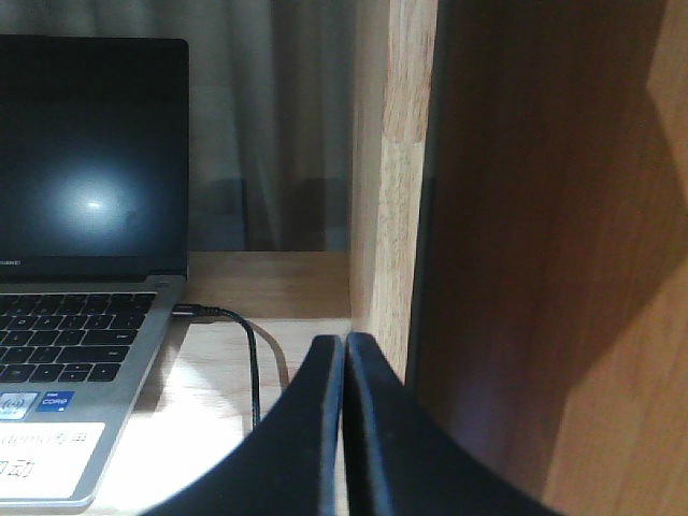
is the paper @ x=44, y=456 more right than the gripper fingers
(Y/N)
N

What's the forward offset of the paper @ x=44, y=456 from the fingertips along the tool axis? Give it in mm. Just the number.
147

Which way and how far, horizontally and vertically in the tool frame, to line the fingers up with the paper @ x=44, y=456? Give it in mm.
left by 173, down by 160

